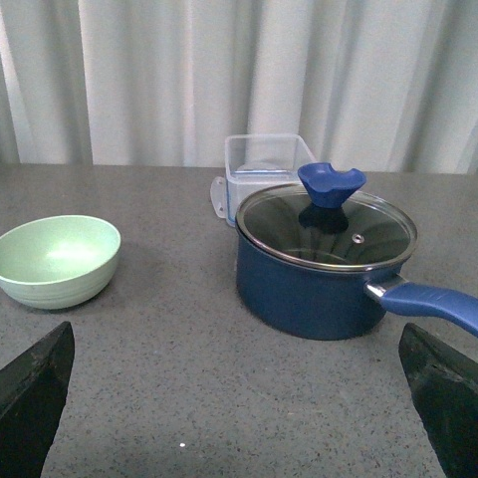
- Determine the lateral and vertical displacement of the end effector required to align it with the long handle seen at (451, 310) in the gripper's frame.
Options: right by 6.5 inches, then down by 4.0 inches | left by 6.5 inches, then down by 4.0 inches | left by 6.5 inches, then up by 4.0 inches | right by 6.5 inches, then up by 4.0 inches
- right by 6.5 inches, then down by 4.0 inches
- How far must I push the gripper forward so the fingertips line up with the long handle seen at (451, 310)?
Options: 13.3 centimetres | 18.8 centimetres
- 13.3 centimetres
